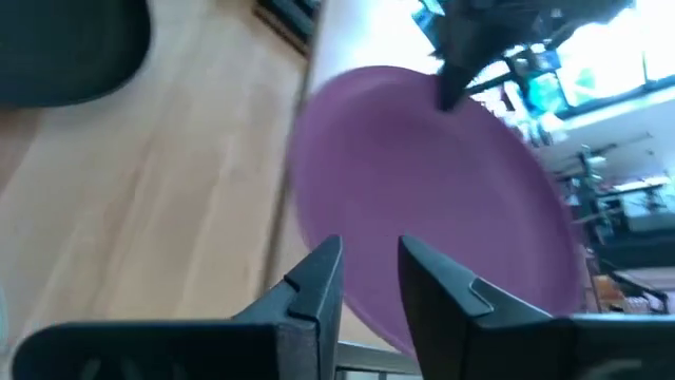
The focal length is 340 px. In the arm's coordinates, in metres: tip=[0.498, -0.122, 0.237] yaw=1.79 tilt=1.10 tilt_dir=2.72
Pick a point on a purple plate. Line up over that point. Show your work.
Purple plate: pixel (420, 172)
Spot straight below the gripper: (111, 305)
Gap right in the picture ≈ 0.116 m
Gap up in the picture ≈ 0.089 m
Picture right, in the arm's axes = (cos(yaw), sin(yaw)) = (cos(1.79), sin(1.79)) = (-0.217, 0.976)
Picture up, in the arm's axes = (-sin(yaw), cos(yaw)) = (-0.976, -0.217)
Move = gap right × picture right + gap up × picture up = 0.116 × (-0.217, 0.976) + 0.089 × (-0.976, -0.217) = (-0.112, 0.094) m
New position = tip + move = (0.498, -0.122) + (-0.112, 0.094) = (0.386, -0.028) m
Length of the move = √((-0.112)² + 0.094²) = 0.146 m
Lined up already (within 0.02 m)? 0.146 ≥ 0.02, so no
